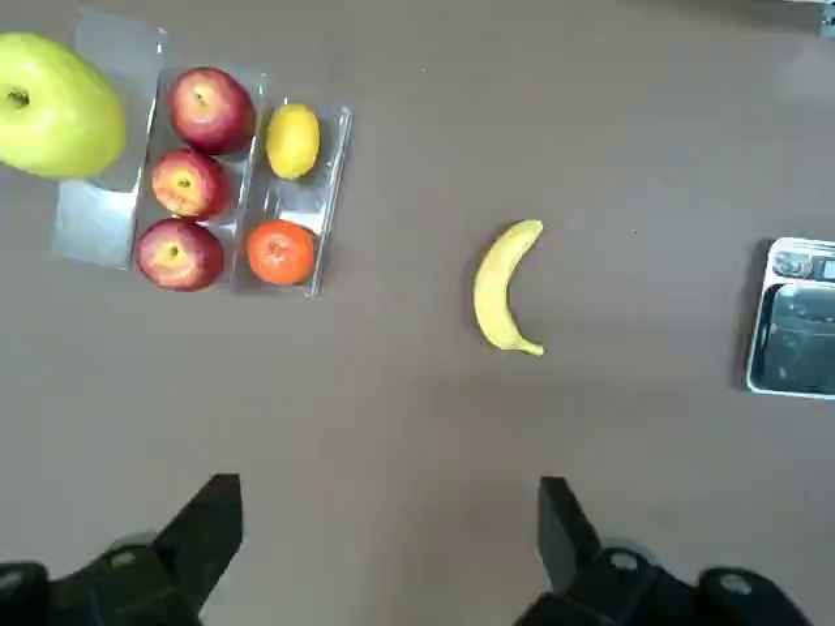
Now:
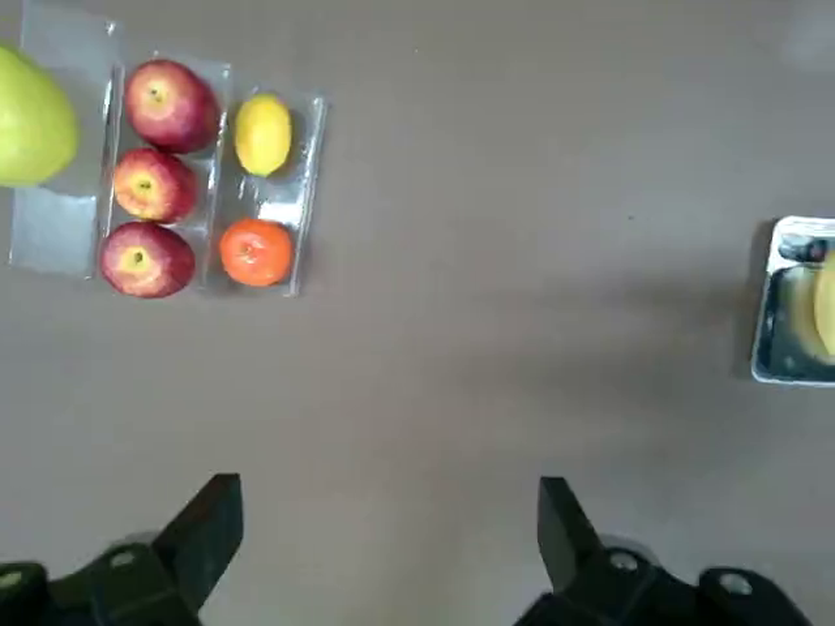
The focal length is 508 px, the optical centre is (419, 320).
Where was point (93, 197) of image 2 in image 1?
[133, 193]
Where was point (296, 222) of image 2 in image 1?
[319, 225]
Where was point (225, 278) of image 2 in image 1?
[252, 275]
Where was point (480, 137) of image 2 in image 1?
[497, 152]
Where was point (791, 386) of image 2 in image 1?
[786, 398]
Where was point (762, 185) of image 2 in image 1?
[759, 207]
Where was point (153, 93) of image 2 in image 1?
[198, 97]
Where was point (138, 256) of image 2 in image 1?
[174, 250]
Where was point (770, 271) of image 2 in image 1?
[765, 288]
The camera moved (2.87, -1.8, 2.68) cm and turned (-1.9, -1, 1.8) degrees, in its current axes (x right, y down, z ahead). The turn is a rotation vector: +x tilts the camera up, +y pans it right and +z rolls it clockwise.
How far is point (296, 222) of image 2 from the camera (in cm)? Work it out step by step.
Match in image 1: (319, 225)
Lens distortion: small
Corrected for the turn = (319, 225) rotated by (1.9, 1, -1.8) degrees = (324, 211)
Disparity in x = 324 − 296 = 28 px
Pixels from centre = 324 − 419 = -95 px
Depth = (focal length × move right − pixels from centre × move ahead) ÷ disparity = (508 × 2.87 − (-95) × 2.68) ÷ 28 = (1457.96 − (-254.6)) ÷ 28 = 1712.56 ÷ 28 = 61.2 cm
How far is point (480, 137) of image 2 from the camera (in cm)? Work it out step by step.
Match in image 1: (497, 152)
Lens distortion: small
Corrected for the turn = (497, 152) rotated by (1.9, 1, -1.8) degrees = (501, 130)
Disparity in x = 501 − 480 = 21 px
Pixels from centre = 501 − 419 = 82 px
Depth = (focal length × move right − pixels from centre × move ahead) ÷ disparity = (508 × 2.87 − 82 × 2.68) ÷ 21 = (1457.96 − 219.76) ÷ 21 = 1238.2 ÷ 21 = 59.0 cm
